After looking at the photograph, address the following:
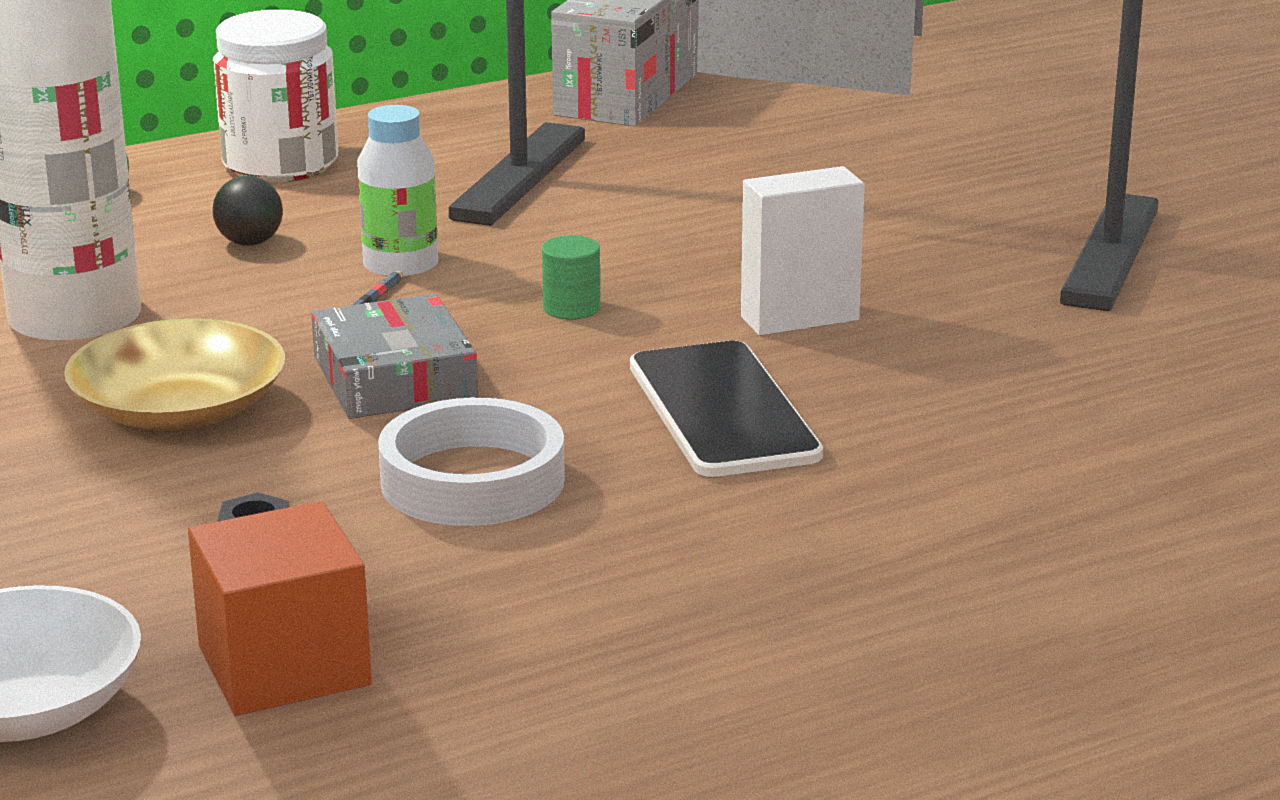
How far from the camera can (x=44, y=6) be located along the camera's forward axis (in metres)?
1.334

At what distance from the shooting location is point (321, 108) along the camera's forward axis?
1.622 metres

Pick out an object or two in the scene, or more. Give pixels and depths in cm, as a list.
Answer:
- phone [725, 409]: 131.6 cm
- box [621, 56]: 170.6 cm

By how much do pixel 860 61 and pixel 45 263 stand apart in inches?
19.43

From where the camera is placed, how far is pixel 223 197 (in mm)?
1516

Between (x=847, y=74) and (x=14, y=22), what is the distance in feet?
1.614

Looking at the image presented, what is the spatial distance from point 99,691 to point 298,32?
0.669 meters

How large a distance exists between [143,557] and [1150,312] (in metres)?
0.601

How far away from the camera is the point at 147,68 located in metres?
2.052

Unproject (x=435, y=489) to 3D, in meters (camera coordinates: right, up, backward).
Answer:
(-0.099, -0.043, -1.216)

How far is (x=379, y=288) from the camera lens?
57.59 inches

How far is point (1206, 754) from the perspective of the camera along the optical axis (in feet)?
3.429

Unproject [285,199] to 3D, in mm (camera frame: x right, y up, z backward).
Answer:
(-227, 129, -1606)

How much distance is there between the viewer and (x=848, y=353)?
139.7 centimetres

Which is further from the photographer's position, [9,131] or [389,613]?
[9,131]

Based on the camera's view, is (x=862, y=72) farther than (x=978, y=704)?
Yes

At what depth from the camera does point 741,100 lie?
5.815 feet

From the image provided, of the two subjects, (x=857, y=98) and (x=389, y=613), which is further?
(x=857, y=98)
